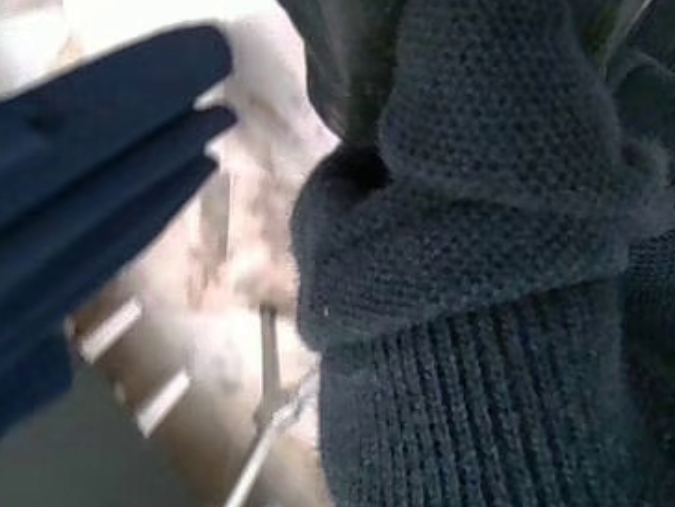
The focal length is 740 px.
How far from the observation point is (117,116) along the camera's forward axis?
2.629 feet

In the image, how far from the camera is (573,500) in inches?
2.45

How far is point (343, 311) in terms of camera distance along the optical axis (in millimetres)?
68

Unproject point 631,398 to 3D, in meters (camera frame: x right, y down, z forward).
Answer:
(0.027, 0.013, 0.068)

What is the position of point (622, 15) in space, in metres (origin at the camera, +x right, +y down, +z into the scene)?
(0.026, -0.022, 0.065)

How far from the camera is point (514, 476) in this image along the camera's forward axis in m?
0.06

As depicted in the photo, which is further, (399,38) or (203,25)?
(203,25)

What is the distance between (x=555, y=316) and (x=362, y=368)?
0.060 feet

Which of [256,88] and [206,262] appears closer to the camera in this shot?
[256,88]

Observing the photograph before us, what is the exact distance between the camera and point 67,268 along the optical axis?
836 mm

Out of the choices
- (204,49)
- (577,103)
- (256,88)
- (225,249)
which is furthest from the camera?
(225,249)

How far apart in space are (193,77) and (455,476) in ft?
2.92

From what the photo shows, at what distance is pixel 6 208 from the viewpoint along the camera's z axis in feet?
2.25

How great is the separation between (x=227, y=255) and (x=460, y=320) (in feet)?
4.17

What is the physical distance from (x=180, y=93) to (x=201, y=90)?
4.4cm

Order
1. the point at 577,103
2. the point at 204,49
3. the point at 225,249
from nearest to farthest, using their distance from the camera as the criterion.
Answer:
the point at 577,103
the point at 204,49
the point at 225,249

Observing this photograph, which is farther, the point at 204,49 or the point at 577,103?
the point at 204,49

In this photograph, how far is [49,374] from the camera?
2.862ft

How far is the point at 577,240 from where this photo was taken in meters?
0.06

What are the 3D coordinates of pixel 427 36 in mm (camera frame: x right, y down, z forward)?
(7, -17, 56)

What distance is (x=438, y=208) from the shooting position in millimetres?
61
